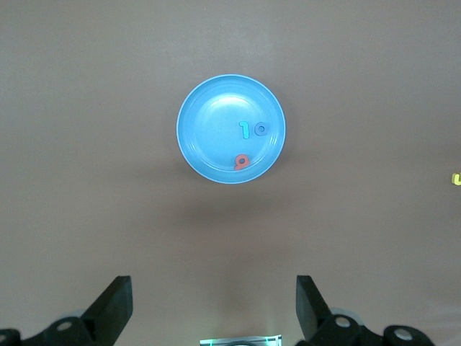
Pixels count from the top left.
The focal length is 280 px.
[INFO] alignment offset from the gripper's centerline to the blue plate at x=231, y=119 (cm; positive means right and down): [0.7, -13.6]
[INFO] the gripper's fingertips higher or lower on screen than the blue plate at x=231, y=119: lower
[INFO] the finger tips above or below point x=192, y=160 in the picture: below
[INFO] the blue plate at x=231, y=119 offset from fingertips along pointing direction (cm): 37.0
